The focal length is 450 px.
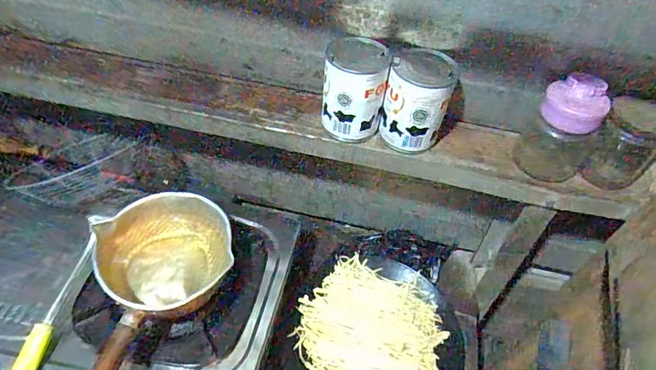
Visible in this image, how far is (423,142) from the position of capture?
0.531 m

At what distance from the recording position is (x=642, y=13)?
459 millimetres

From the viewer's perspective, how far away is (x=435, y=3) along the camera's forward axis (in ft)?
1.592

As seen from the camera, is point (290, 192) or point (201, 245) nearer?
point (201, 245)

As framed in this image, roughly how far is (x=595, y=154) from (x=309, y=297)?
1.436 ft

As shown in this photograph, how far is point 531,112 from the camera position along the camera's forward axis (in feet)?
1.791

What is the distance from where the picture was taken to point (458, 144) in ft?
1.931

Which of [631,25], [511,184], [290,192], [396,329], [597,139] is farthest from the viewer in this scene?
[290,192]

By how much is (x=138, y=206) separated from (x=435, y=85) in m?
0.398

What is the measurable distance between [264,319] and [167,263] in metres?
0.143

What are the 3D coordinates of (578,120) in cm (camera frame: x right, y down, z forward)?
(27.1, -7.0, 48.4)

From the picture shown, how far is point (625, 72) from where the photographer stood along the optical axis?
0.488 m

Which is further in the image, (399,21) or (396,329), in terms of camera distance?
(396,329)

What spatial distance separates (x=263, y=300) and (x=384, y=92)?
0.308 m

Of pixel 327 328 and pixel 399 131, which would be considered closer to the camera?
pixel 399 131

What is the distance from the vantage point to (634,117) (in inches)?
19.57

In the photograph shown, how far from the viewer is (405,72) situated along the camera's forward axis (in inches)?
19.46

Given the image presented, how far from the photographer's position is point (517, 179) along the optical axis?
1.887ft

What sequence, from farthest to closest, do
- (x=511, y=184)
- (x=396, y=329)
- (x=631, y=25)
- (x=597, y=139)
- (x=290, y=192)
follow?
(x=290, y=192)
(x=396, y=329)
(x=511, y=184)
(x=597, y=139)
(x=631, y=25)

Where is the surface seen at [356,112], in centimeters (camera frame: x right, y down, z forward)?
(3.3, -8.4, 51.9)

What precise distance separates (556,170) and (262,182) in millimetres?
444

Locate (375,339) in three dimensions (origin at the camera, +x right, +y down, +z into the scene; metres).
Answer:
(0.070, 0.228, 0.662)

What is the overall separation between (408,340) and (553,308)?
222mm
